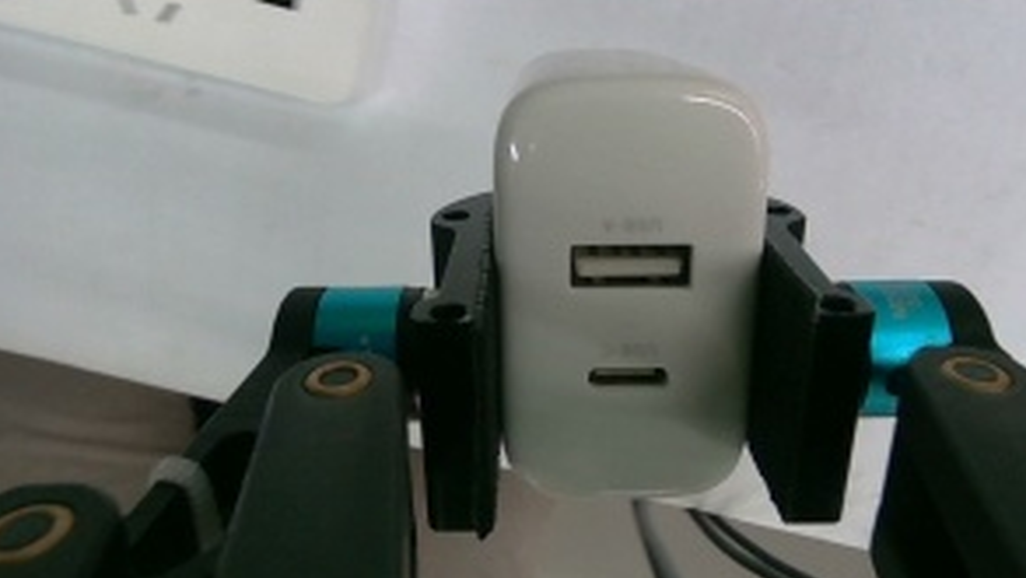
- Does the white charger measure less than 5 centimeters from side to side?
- yes
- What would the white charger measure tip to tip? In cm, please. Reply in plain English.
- around 5.7 centimeters
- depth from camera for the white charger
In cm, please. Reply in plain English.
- 9.0 centimeters, roughly.
